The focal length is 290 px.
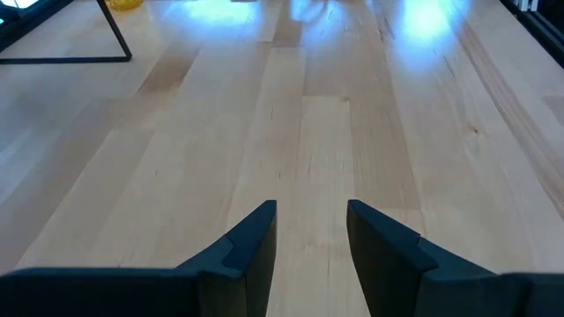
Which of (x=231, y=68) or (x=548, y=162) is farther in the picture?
(x=231, y=68)

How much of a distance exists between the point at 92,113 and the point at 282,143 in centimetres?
20.5

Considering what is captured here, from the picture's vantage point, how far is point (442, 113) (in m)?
0.269

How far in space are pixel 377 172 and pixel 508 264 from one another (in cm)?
10.0

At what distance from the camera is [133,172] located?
0.786 feet

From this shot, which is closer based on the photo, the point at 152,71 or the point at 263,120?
the point at 263,120

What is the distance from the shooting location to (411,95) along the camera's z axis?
0.942 feet

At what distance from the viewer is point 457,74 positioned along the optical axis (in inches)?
12.07

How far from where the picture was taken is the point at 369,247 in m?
0.083

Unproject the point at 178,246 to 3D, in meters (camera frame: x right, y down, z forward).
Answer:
(-0.073, 0.058, 0.195)

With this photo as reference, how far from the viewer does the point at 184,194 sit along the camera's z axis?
22.3cm

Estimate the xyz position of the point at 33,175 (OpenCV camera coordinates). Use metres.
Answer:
(-0.215, 0.012, 0.242)

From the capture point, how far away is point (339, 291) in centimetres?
17.1

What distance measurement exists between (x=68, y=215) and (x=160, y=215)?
0.238ft

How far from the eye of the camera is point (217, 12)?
43.7 centimetres

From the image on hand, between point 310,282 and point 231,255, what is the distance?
0.128 metres

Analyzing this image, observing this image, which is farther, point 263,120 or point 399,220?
point 263,120
